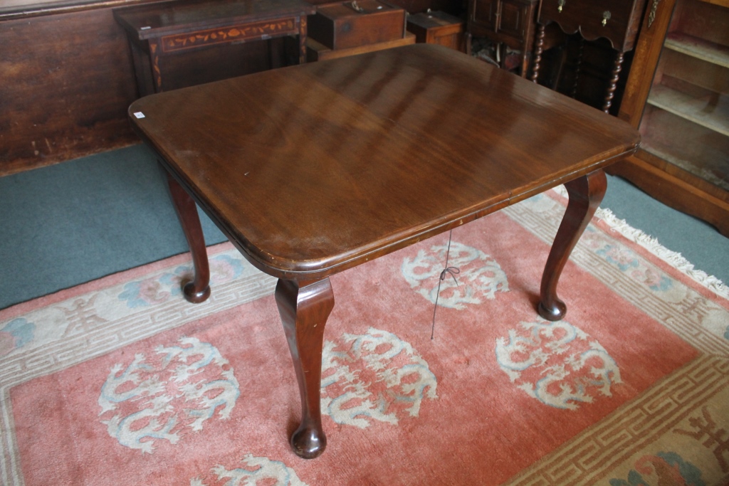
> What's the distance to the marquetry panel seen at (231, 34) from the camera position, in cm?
Roughly 392 cm from the viewpoint.
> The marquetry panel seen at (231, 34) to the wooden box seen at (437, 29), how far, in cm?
Just about 120 cm.
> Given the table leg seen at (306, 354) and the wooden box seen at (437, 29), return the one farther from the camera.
The wooden box is more distant.
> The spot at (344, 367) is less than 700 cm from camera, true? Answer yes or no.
yes
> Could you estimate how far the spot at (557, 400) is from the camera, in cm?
It's 302 cm away.
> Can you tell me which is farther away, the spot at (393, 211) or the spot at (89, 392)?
The spot at (89, 392) is more distant.
